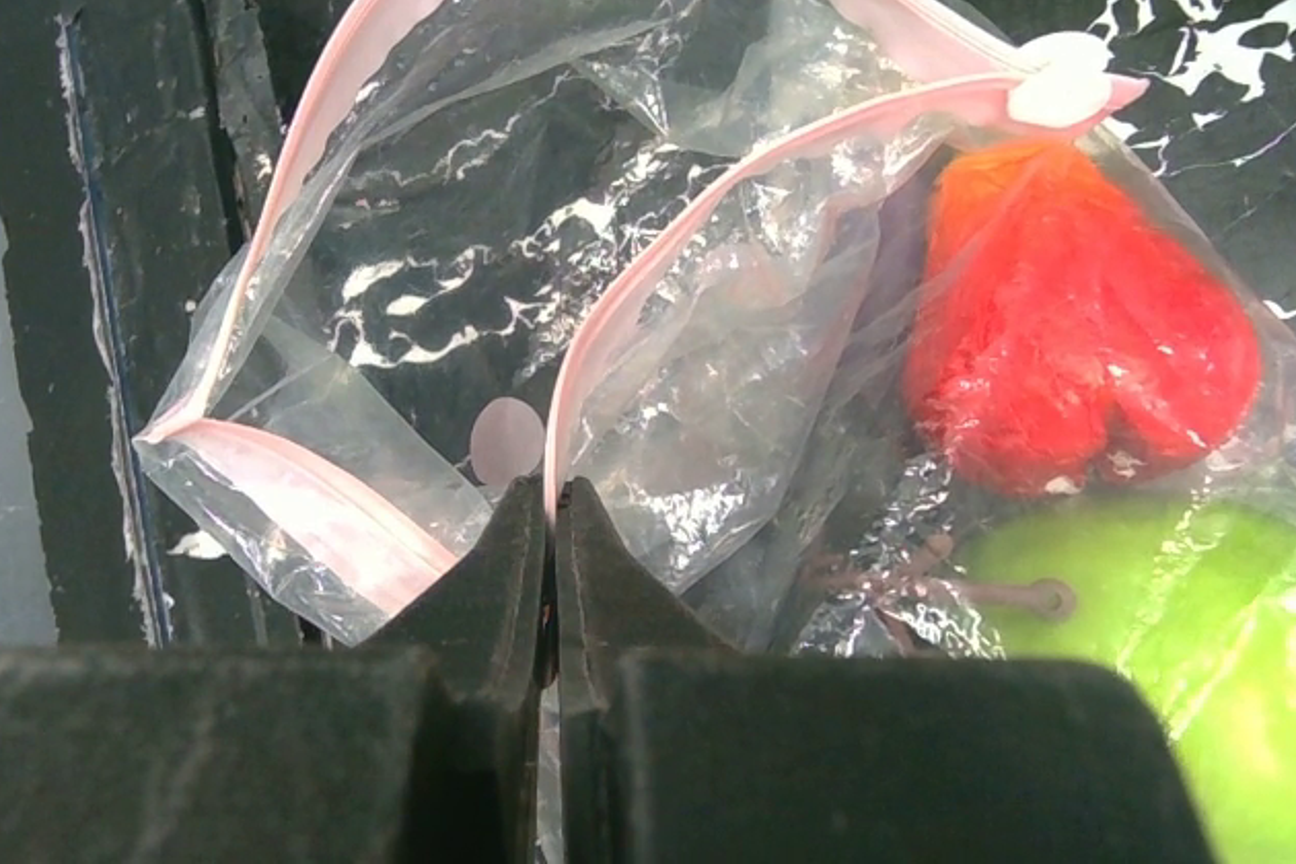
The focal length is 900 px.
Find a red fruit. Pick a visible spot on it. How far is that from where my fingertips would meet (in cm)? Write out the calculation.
Where the fingertips would meet: at (551, 494), depth ≈ 14.9 cm
Red fruit: at (1085, 340), depth ≈ 15.8 cm
Forward = object depth - fingertip depth = 15.8 - 14.9 = 0.9 cm
Right of the fingertips ≈ 9.5 cm
Down from the fingertips ≈ -2.6 cm
Total distance = √(forward² + right² + down²) = √(0.9² + 9.5² + (-2.6)²) = 9.9 cm
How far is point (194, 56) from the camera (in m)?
0.354
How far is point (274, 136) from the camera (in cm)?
33.5
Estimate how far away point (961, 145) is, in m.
0.176
